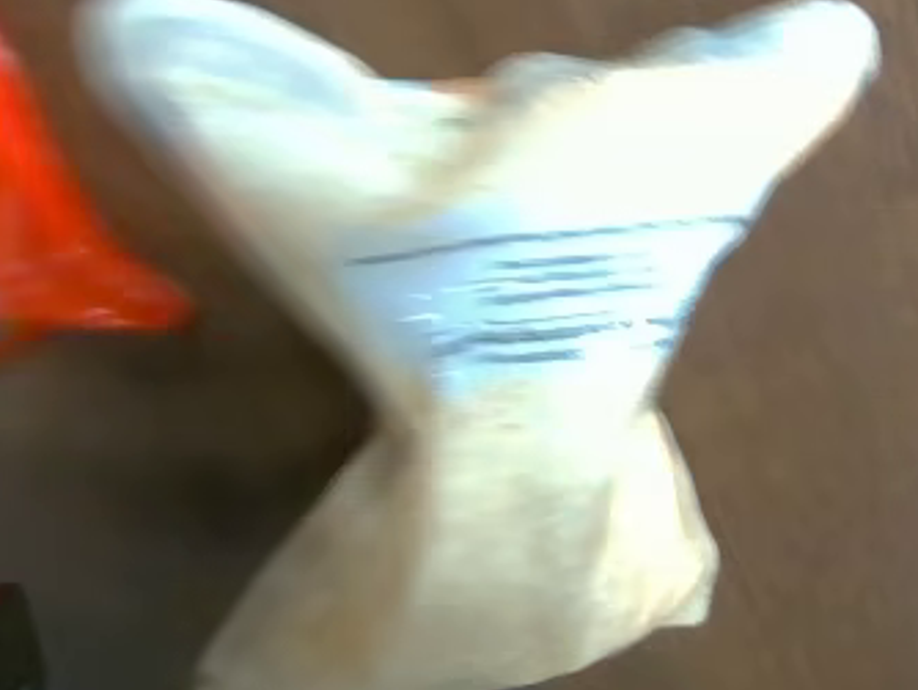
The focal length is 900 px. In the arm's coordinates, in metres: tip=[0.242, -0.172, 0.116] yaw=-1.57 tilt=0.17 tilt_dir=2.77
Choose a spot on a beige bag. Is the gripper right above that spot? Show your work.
Beige bag: pixel (493, 226)
Going straight down, the gripper lands at: (535, 323)
Gap right in the image ≈ -0.008 m
Gap up in the image ≈ 0.014 m
Image right, in the arm's axes = (cos(yaw), sin(yaw)) = (cos(-1.57), sin(-1.57)) = (0.001, -1.000)
Image up, in the arm's axes = (-sin(yaw), cos(yaw)) = (1.000, 0.001)
Move = gap right * image right + gap up * image up = -0.008 * (0.001, -1.000) + 0.014 * (1.000, 0.001) = (0.014, 0.008) m
Target = tip + move = (0.242, -0.172) + (0.014, 0.008) = (0.256, -0.164) m
Length of the move = sqrt(0.014^2 + 0.008^2) = 0.016 m
Lined up (within 0.02 m)? 0.016 < 0.02, so yes
